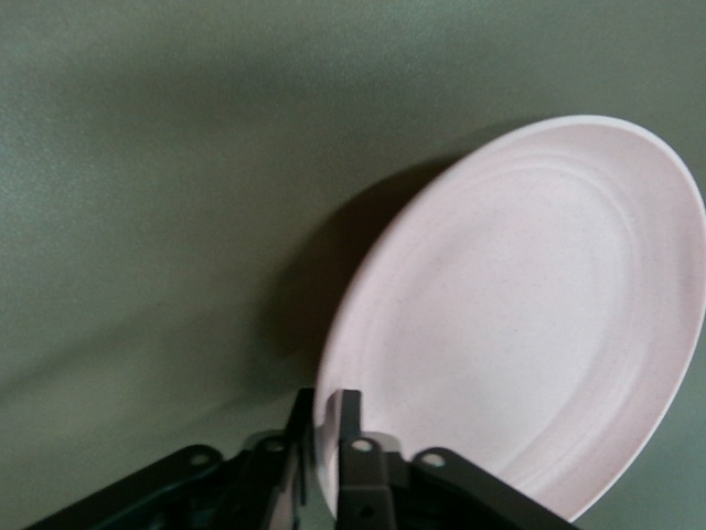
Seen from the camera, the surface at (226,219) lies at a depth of 14 centimetres.
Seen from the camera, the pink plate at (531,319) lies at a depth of 19 centimetres.
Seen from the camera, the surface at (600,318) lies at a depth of 20 centimetres.
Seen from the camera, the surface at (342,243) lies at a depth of 16 centimetres.
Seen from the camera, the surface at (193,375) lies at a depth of 15 centimetres.
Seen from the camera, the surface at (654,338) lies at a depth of 21 centimetres.
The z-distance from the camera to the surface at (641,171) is 17 centimetres.
